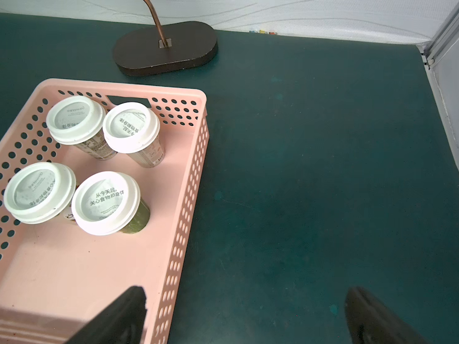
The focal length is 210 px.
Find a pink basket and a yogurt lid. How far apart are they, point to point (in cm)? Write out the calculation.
Pink basket: pixel (28, 281), depth ≈ 27.9 cm
Yogurt lid: pixel (40, 188), depth ≈ 25.8 cm
Offset across the image ≈ 12.2 cm
Depth offset = 27.9 - 25.8 = 2.1 cm
Distance = √(offset across the image² + depth offset²) = √(12.2² + 2.1²) = 12.4 cm
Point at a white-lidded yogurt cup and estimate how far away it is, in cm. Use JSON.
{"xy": [75, 118], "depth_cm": 29.8}
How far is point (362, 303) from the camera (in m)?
0.08
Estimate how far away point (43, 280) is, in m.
0.28
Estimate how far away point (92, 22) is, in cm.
52.1
